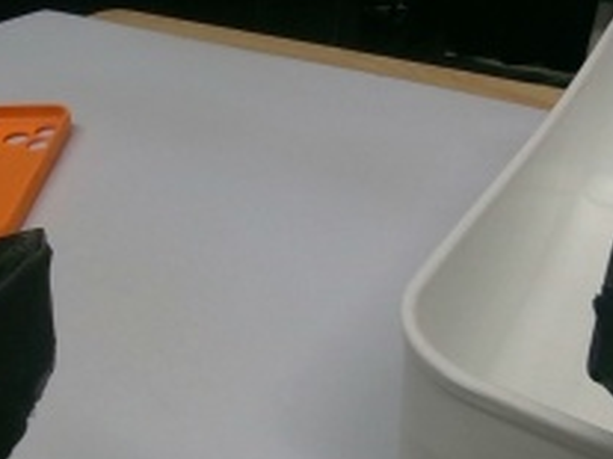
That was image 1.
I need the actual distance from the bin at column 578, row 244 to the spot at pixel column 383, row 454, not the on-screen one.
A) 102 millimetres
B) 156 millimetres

B

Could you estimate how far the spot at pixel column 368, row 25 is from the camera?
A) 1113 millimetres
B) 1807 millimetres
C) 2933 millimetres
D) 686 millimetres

B

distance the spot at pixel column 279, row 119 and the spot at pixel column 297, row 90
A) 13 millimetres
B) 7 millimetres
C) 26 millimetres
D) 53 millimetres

D

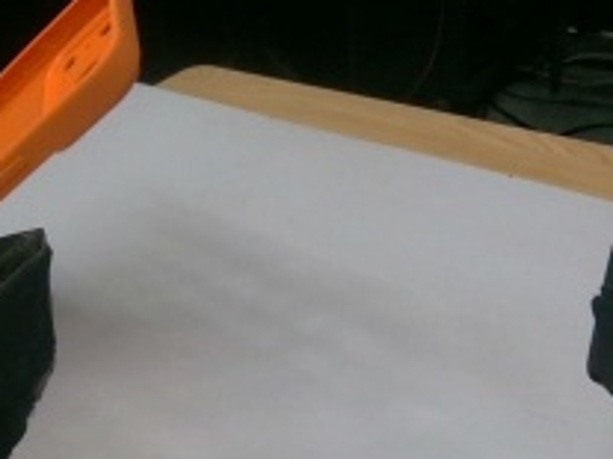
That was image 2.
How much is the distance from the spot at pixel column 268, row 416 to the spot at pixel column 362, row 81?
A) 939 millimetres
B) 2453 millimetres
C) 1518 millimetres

C

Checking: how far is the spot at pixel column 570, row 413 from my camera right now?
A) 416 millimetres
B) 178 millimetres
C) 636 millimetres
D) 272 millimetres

D

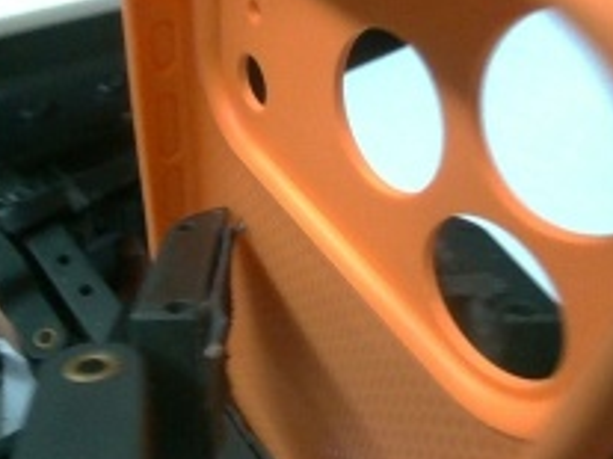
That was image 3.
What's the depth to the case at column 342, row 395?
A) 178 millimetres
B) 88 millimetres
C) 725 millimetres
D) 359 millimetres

B

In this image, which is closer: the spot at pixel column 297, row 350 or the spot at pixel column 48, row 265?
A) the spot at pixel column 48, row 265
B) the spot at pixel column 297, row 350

B

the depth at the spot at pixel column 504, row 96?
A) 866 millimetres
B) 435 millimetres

B

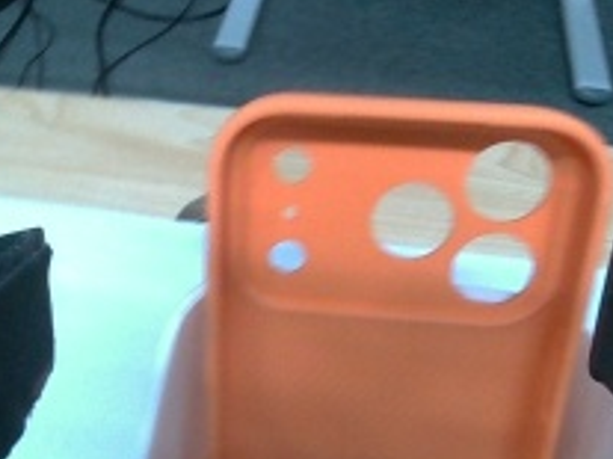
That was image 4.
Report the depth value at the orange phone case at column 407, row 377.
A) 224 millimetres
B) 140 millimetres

B

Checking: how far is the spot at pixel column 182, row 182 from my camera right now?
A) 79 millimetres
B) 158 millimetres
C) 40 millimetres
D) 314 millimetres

D

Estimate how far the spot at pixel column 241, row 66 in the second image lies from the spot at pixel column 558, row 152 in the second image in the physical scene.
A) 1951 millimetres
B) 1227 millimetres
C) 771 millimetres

B

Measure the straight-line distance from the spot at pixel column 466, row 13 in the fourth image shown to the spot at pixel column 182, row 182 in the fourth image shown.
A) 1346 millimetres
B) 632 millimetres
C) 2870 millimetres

A

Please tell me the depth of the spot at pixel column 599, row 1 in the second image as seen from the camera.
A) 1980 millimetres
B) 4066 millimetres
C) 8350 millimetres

A

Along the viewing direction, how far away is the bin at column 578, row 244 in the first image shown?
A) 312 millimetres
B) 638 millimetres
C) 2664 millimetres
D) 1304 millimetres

A

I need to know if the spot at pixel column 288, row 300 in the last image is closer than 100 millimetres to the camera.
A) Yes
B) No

B

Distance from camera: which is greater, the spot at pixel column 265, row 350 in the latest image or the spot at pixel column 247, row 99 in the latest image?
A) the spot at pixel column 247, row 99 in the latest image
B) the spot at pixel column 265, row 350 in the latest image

A

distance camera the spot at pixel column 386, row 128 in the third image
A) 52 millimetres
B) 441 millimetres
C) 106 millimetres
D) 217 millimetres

B

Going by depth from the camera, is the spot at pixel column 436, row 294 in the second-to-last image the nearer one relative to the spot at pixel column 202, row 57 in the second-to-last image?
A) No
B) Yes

B

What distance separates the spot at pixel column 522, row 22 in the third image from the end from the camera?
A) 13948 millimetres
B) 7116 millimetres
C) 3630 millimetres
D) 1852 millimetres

D

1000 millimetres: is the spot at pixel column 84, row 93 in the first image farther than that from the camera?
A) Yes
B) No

B

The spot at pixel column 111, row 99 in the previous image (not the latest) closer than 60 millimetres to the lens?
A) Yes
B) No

B

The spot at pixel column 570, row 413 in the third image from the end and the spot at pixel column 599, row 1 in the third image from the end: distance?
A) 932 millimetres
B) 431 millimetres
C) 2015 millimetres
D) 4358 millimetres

C

